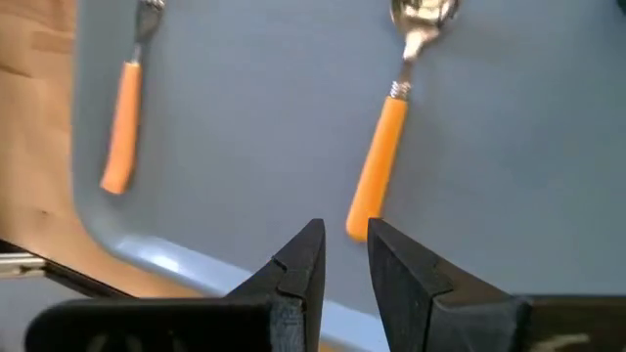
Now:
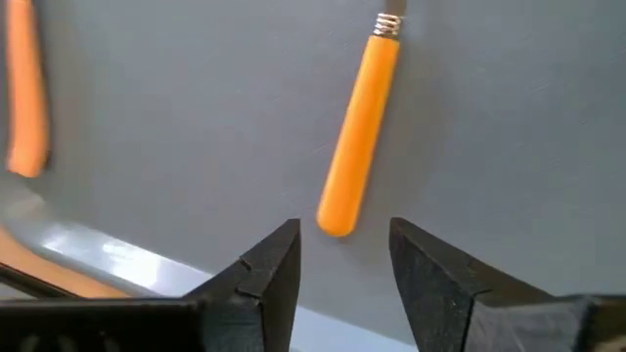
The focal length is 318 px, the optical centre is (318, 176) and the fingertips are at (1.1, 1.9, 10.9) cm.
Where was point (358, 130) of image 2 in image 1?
[378, 162]
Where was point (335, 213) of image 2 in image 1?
[359, 222]
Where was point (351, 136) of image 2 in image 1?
[373, 166]
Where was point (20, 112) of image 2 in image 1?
[118, 144]
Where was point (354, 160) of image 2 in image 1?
[374, 183]
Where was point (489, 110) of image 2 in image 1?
[472, 150]
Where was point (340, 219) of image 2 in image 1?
[362, 227]
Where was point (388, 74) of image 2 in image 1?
[399, 124]
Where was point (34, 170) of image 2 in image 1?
[121, 188]
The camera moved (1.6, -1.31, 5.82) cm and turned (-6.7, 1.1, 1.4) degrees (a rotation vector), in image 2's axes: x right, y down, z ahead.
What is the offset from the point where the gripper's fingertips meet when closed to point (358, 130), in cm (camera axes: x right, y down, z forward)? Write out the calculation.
Same point in image 1: (378, 162)
Lens distortion: small
Without the rotation = (378, 162) rotated by (6.7, -1.1, -1.4) degrees = (372, 123)
Disparity in x = 372 - 358 = 14 px
Pixels from centre = 372 - 318 = 54 px
Depth = (focal length * move right - pixels from centre * move ahead) / disparity = (318 * 1.6 - 54 * 5.82) / 14 = (508.8 - 314.28) / 14 = 194.52 / 14 = 13.9 cm
Right of the camera = (x - centre x) * depth / focal length = (358 - 318) * 13.9 / 318 = 1.7 cm
Down from the camera = (y - centre y) * depth / focal length = (130 - 176) * 13.9 / 318 = -2.0 cm
Offset = (right, down, depth) - fingertips = (1.7, -2.0, 13.9) - (1.1, 1.9, 10.9) = (0.6, -3.9, 3.0) cm
If I closed now, would that point be between the fingertips? no
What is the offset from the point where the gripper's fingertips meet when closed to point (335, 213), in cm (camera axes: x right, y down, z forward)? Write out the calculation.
Same point in image 1: (359, 222)
Lens distortion: small
Without the rotation = (359, 222) rotated by (6.7, -1.1, -1.4) degrees = (353, 184)
Disparity in y = 184 - 213 = -29 px
Pixels from centre = 184 - 176 = 8 px
Depth = (focal length * move down - pixels from centre * move ahead) / disparity = (318 * (-1.31) - 8 * 5.82) / (-29) = (-416.58 - 46.56) / (-29) = -463.14 / (-29) = 16.0 cm
Right of the camera = (x - centre x) * depth / focal length = (335 - 318) * 16.0 / 318 = 0.9 cm
Down from the camera = (y - centre y) * depth / focal length = (213 - 176) * 16.0 / 318 = 1.9 cm
Offset = (right, down, depth) - fingertips = (0.9, 1.9, 16.0) - (1.1, 1.9, 10.9) = (-0.2, 0.0, 5.1) cm
If I closed now, would that point be between the fingertips? no
